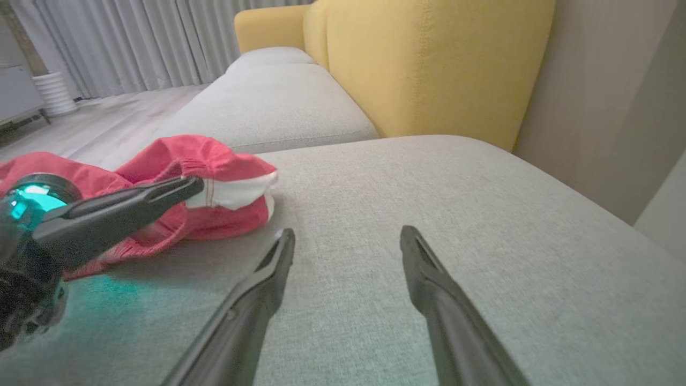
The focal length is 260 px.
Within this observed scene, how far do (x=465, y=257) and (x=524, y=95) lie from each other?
0.553 m

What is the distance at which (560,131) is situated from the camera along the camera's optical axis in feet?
1.781

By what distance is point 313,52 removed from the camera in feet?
5.934

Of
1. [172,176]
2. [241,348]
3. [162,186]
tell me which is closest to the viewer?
[241,348]

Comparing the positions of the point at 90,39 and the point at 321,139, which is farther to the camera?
the point at 90,39

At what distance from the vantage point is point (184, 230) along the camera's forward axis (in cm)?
19.1

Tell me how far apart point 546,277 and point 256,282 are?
214 millimetres

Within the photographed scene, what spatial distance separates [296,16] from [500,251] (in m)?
2.733

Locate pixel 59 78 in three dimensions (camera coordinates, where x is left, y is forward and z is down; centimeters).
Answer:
(262.8, 228.0, -126.9)

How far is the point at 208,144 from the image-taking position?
0.197 m

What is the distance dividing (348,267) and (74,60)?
424.7cm

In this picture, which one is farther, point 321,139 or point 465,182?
point 321,139

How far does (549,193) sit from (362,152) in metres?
0.236

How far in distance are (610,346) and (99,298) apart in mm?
348

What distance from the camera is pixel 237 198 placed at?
0.190 meters

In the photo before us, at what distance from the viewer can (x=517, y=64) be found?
523 millimetres

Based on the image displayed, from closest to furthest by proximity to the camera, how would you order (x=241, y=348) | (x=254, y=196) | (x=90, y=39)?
(x=241, y=348)
(x=254, y=196)
(x=90, y=39)

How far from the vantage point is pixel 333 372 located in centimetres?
15.2

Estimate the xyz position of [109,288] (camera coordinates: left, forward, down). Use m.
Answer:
(0.177, 0.194, 0.056)

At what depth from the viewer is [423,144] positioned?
1.361 ft

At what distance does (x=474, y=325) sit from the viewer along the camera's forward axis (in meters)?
0.067

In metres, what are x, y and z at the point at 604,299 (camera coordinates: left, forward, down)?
(-0.186, 0.180, 0.060)

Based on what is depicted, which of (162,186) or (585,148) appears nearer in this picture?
(162,186)
